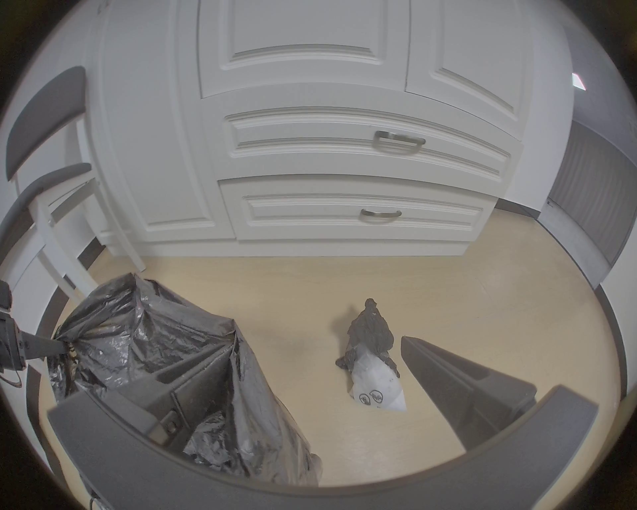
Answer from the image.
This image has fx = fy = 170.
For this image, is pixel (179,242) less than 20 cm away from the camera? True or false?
false
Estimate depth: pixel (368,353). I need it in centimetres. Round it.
27 cm
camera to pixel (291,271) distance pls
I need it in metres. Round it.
0.50 m
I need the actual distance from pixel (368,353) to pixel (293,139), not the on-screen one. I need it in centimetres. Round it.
42 cm
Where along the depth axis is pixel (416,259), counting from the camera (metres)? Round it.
0.54 m
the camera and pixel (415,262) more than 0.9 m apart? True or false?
false
